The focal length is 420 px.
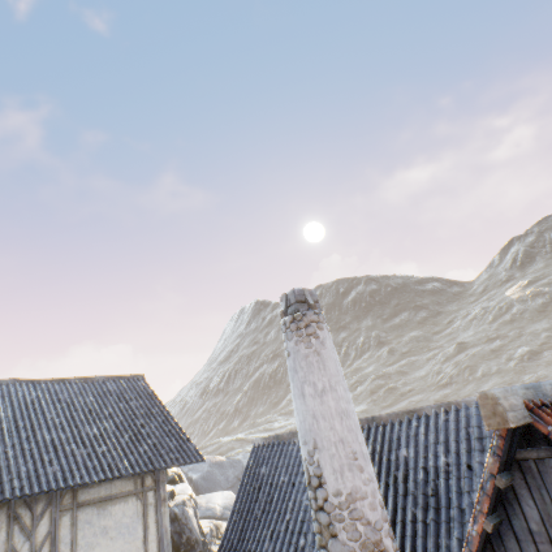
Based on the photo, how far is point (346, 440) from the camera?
609cm

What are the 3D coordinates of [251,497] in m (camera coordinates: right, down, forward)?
(-0.65, 5.08, 10.28)

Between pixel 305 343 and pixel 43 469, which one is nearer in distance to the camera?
pixel 305 343

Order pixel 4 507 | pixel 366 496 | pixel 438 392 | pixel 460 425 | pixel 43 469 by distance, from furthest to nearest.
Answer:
1. pixel 438 392
2. pixel 43 469
3. pixel 4 507
4. pixel 460 425
5. pixel 366 496

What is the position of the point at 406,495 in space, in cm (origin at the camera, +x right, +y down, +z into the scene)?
(208, 356, 761)

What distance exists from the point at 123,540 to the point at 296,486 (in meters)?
4.80

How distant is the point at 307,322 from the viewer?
672 centimetres

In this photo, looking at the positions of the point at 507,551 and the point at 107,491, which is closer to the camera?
the point at 507,551

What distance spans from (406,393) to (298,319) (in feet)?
205

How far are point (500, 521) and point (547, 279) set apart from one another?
9141cm

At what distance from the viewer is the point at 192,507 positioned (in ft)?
54.3

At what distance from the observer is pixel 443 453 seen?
298 inches

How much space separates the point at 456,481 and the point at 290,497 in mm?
3722

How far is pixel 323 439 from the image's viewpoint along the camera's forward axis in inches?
240

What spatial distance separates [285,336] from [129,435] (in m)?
7.71

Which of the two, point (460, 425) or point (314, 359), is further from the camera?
point (460, 425)

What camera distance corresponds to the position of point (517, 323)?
71091 millimetres

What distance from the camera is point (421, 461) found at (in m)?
7.78

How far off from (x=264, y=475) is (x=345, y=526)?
204 inches

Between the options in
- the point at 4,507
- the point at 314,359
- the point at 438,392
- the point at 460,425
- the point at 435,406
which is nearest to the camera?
the point at 314,359

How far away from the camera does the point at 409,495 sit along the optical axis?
7.56 m

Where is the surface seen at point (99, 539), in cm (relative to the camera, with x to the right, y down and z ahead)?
(-430, 626, 1033)

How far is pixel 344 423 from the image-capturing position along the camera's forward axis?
619 cm
